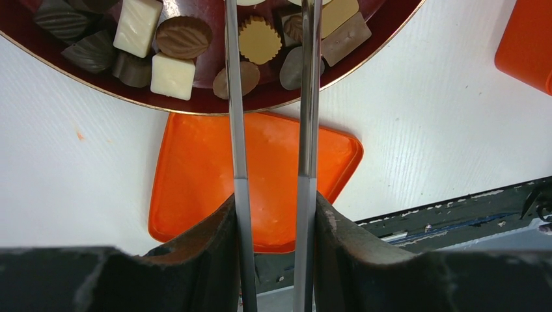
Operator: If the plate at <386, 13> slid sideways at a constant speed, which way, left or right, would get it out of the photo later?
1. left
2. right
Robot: 1
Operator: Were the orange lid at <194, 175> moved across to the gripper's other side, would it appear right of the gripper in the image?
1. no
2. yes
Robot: 2
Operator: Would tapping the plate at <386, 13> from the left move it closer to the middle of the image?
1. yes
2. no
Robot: 2
